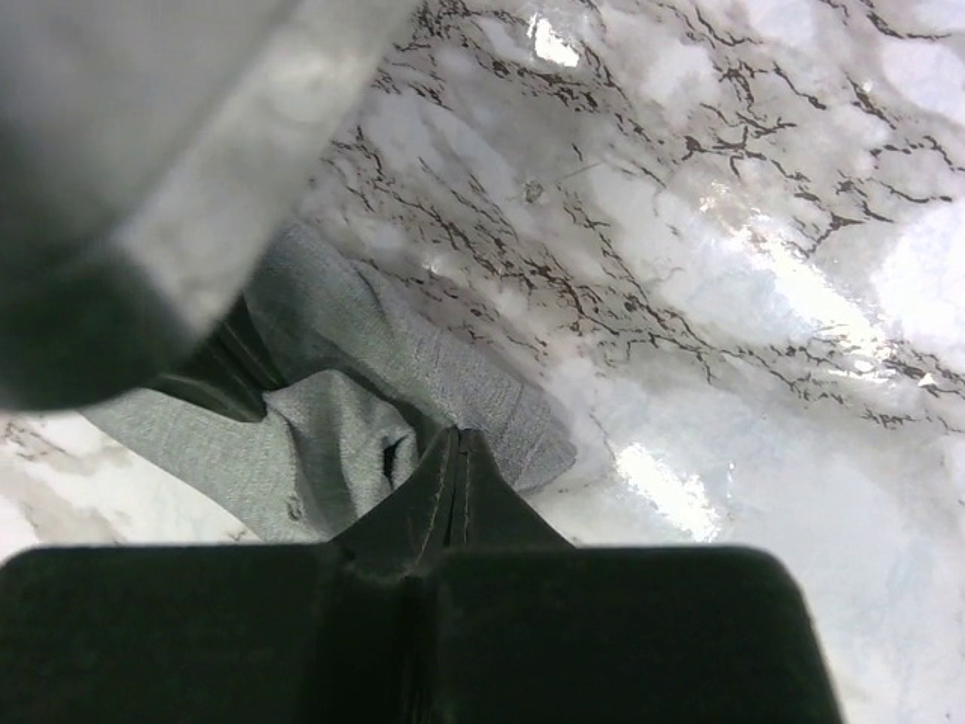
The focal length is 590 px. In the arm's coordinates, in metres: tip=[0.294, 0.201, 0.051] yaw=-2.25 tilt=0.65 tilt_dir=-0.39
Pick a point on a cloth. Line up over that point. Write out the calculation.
Cloth: pixel (377, 376)
Where the gripper would land: (473, 426)
Error right in the image ≈ -0.030 m
Error up in the image ≈ 0.010 m
Image right, in the arm's axes = (cos(yaw), sin(yaw)) = (cos(-2.25), sin(-2.25)) = (-0.628, -0.778)
Image up, in the arm's axes = (-sin(yaw), cos(yaw)) = (0.778, -0.628)
Move = error right × image right + error up × image up = -0.030 × (-0.628, -0.778) + 0.010 × (0.778, -0.628) = (0.027, 0.017) m
Target = tip + move = (0.294, 0.201) + (0.027, 0.017) = (0.321, 0.218) m
Distance to move = √(0.027² + 0.017²) = 0.032 m
Lined up to begin with (within 0.02 m)? 0.032 ≥ 0.02, so no
